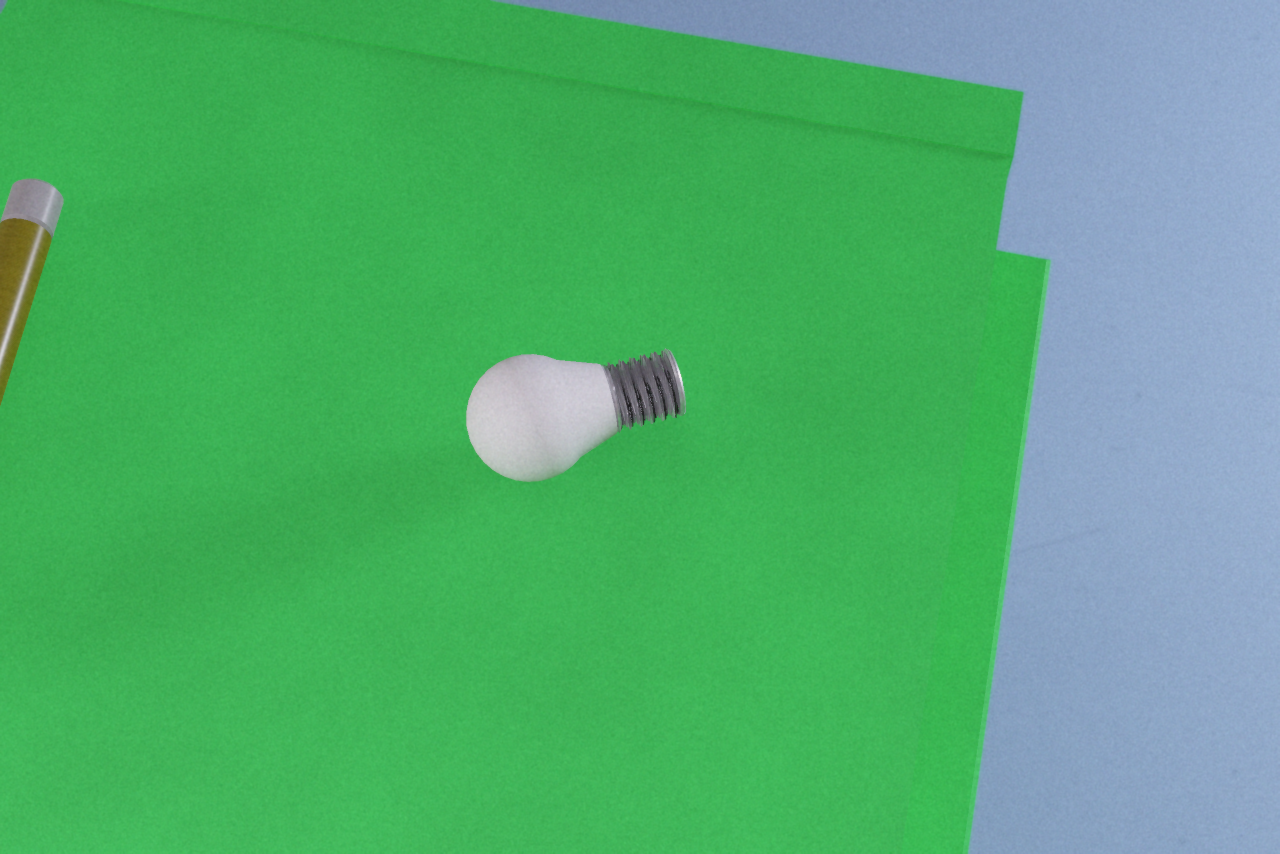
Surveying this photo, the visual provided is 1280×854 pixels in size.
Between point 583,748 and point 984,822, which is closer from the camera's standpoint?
point 583,748

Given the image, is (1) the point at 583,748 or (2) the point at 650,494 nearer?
(1) the point at 583,748

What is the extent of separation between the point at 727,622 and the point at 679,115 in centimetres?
10.4

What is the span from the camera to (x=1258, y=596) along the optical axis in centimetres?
76.0

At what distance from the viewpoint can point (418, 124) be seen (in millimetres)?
351

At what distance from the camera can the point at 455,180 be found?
1.130ft

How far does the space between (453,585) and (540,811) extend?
41 millimetres

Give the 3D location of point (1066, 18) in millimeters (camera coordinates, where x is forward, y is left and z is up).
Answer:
(914, -210, 201)

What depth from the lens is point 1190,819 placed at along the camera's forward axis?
713mm

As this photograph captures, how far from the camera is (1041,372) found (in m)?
0.813

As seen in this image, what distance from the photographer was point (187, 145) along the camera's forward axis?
0.349m

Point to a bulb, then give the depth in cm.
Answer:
(565,409), 29.9 cm

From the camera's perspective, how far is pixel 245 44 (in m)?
0.361

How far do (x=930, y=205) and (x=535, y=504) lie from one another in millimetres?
94

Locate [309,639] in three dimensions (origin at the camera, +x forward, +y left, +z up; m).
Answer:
(0.299, 0.053, -0.034)

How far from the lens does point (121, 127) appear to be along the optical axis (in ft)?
1.151

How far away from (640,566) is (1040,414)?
20.74 inches
